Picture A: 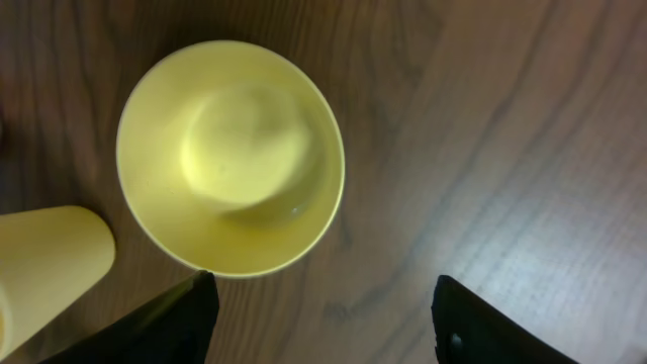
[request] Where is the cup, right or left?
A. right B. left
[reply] B
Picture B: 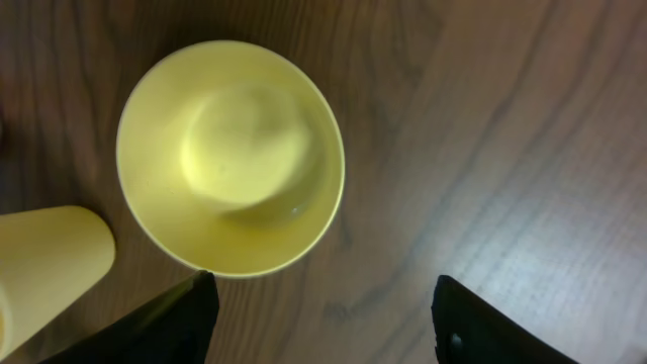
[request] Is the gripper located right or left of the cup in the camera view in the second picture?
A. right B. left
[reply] A
